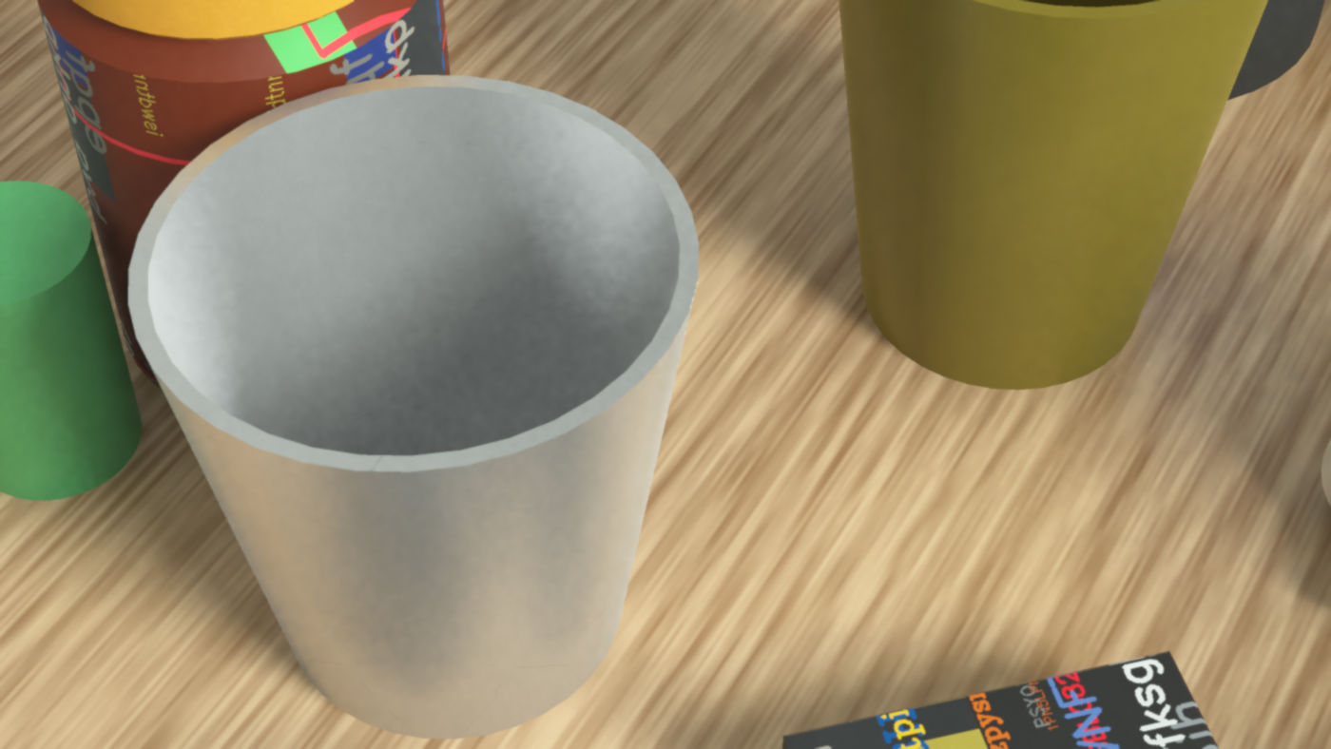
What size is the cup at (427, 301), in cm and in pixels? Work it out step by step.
Actual size ≈ 11.0 cm
Edges: (322, 91), (604, 656)
Apparent size = √((604 - 322)² + (656 - 91)²) = 631 px
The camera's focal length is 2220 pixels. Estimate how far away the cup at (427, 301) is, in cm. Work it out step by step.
Depth = focal length × actual size / apparent size = 2220 × 11.0 / 631 = 38.7 cm
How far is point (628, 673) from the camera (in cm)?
39.6
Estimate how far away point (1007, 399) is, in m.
0.441
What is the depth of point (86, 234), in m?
0.398
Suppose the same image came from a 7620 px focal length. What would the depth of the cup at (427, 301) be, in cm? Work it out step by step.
Depth = focal length × actual size / apparent size = 7620 × 11.0 / 631 = 132.8 cm
